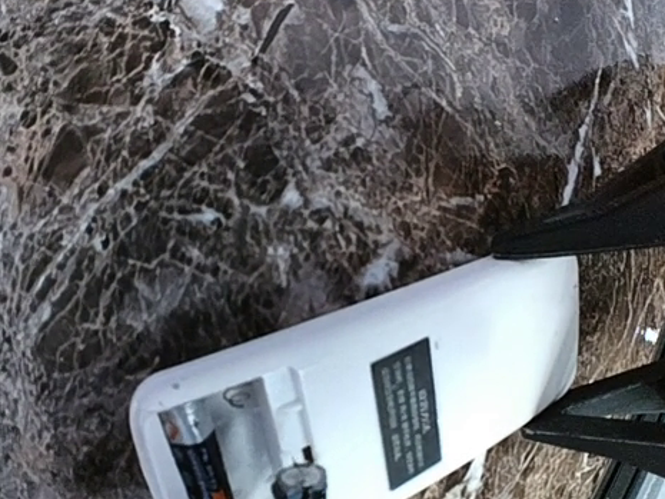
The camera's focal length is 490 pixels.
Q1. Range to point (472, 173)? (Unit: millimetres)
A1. 144 millimetres, roughly.

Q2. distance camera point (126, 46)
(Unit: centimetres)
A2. Close to 9.7 centimetres.

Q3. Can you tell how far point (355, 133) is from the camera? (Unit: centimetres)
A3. Point (355, 133) sits about 12.5 centimetres away.

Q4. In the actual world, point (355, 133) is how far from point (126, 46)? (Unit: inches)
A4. It's about 2.4 inches.

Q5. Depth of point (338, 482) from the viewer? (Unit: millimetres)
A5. I'd estimate 103 millimetres.

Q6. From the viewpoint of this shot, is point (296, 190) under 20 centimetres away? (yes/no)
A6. Yes

